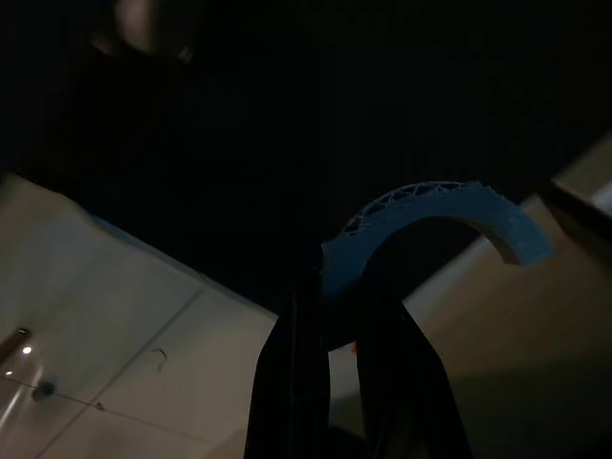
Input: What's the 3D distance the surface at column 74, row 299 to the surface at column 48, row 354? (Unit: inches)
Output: ~6.0in
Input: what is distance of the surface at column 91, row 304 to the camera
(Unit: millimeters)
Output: ~812mm
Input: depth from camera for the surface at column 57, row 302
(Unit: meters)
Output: ~0.812m
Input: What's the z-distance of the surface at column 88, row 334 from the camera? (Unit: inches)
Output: ~32.9in
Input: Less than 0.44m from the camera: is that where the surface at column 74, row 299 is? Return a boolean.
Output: False
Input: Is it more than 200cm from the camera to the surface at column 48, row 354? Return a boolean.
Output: False
